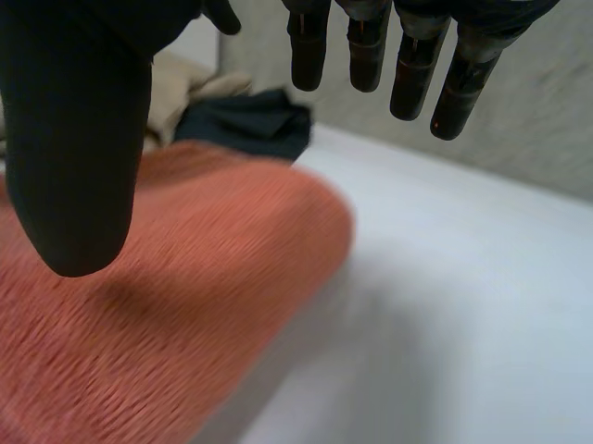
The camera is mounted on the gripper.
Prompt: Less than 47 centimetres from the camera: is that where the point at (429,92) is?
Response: no

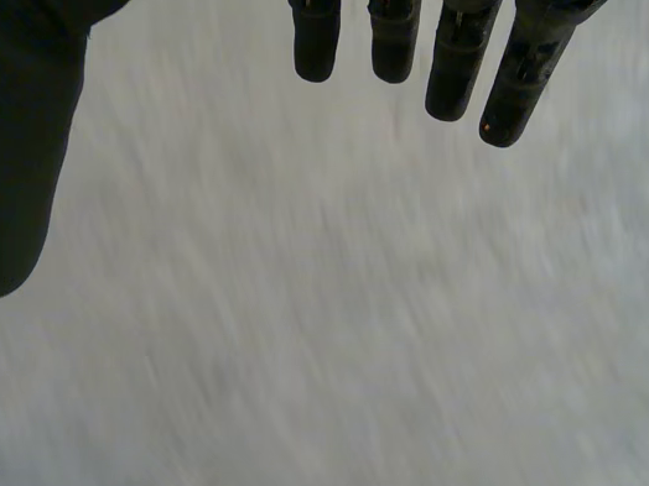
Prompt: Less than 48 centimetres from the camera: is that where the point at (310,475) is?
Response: no

